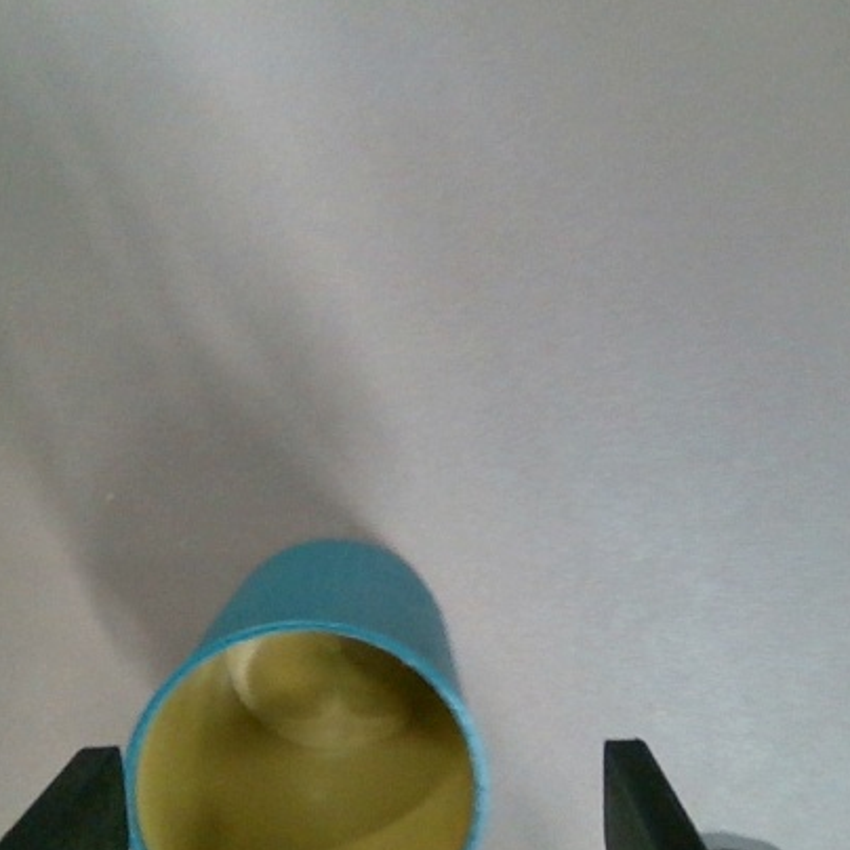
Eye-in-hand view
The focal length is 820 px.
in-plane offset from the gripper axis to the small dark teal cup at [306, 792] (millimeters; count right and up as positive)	(-24, -54)
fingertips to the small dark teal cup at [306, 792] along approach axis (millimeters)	82
